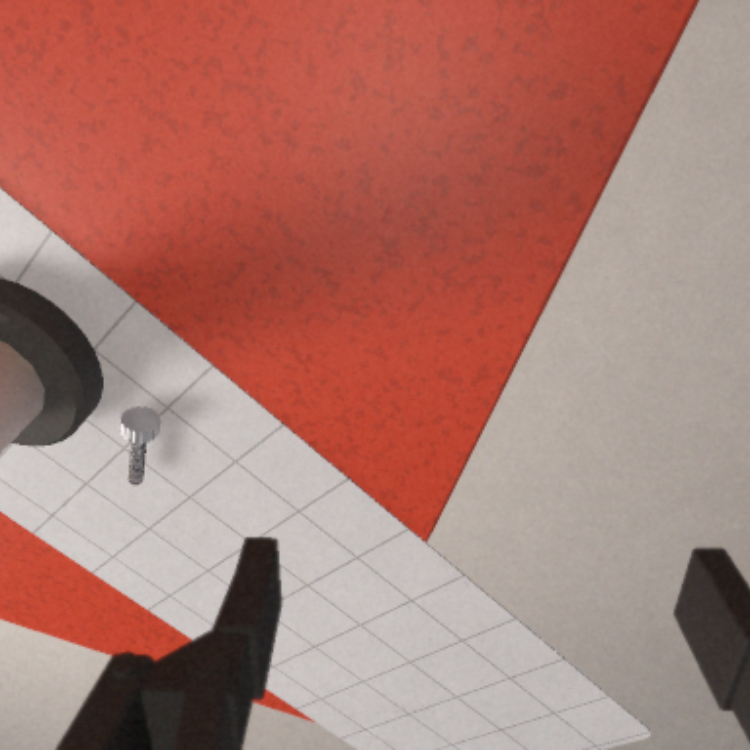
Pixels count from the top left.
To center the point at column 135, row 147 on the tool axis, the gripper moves 0.123 m left and 0.076 m up.
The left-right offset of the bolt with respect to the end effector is 0.145 m left.
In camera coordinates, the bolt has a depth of 0.324 m.
